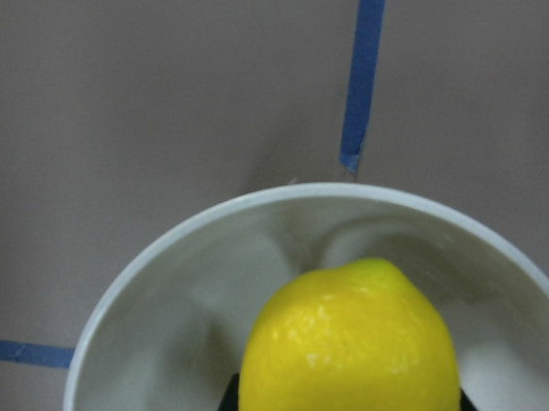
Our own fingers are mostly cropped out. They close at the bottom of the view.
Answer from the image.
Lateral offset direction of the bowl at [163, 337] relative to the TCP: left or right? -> left
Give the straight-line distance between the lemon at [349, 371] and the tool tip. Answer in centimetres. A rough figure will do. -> 5
